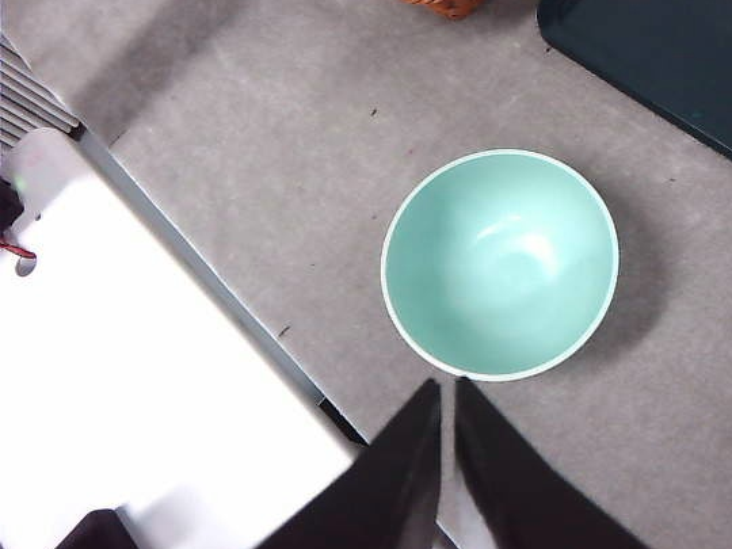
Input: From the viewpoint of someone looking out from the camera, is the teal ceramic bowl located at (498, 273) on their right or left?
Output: Right.
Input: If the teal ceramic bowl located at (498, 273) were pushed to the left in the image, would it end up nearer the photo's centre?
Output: Yes.
